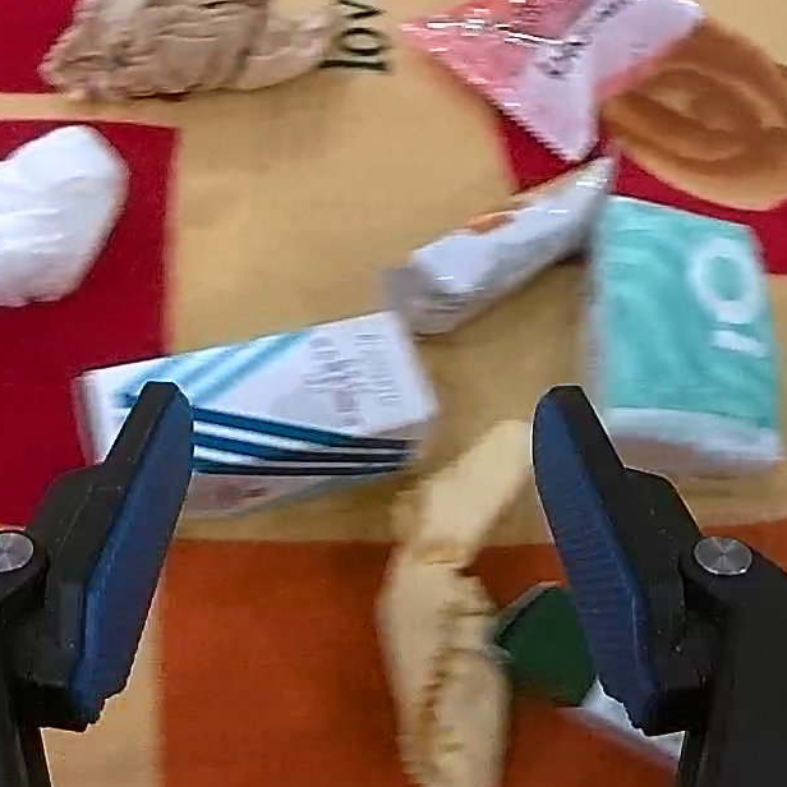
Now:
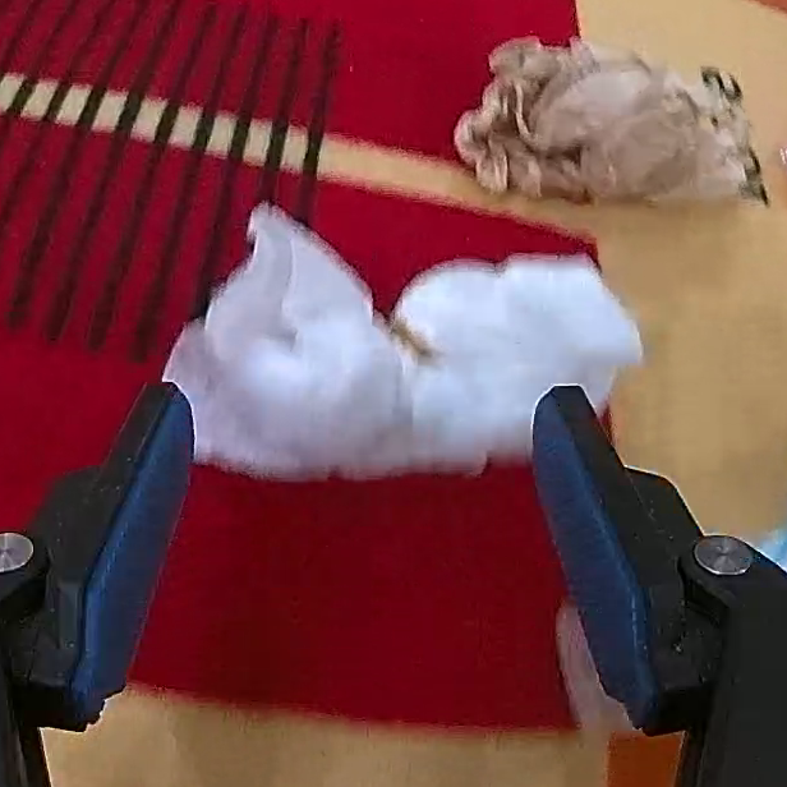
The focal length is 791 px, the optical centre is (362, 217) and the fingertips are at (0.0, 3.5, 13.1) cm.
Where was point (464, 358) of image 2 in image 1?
out of view
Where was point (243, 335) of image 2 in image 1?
out of view
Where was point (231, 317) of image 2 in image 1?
out of view
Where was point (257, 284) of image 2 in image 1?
out of view
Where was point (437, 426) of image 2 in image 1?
out of view
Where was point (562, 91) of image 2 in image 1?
[105, 9]
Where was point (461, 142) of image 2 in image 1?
[50, 70]
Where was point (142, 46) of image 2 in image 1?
out of view
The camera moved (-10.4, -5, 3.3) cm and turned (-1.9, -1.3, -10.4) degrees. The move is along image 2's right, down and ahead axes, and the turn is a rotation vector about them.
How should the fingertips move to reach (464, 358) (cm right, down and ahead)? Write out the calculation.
Same point in image 1: out of view, so can't triangulate
Depth ≈ 14.3 cm
Right of the camera = (x - centre x) * depth / focal length = (464 - 362) * 14.3 / 791 = 1.8 cm
Down from the camera = (y - centre y) * depth / focal length = (358 - 217) * 14.3 / 791 = 2.5 cm
From the fingertips = (right, down, depth) - fingertips = (1.8, 2.5, 14.3) - (0.0, 3.5, 13.1) = (1.8, -1.0, 1.2) cm
Between the fingers? maybe
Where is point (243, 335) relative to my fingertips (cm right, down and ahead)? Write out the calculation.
Same point in image 1: out of view, so can't triangulate
Depth ≈ 12.0 cm
Right of the camera = (x - centre x) * depth / focal length = (243 - 362) * 12.0 / 791 = -1.8 cm
Down from the camera = (y - centre y) * depth / focal length = (335 - 217) * 12.0 / 791 = 1.8 cm
From the fingertips = (right, down, depth) - fingertips = (-1.8, 1.8, 12.0) - (0.0, 3.5, 13.1) = (-1.8, -1.7, -1.1) cm
Between the fingers? no
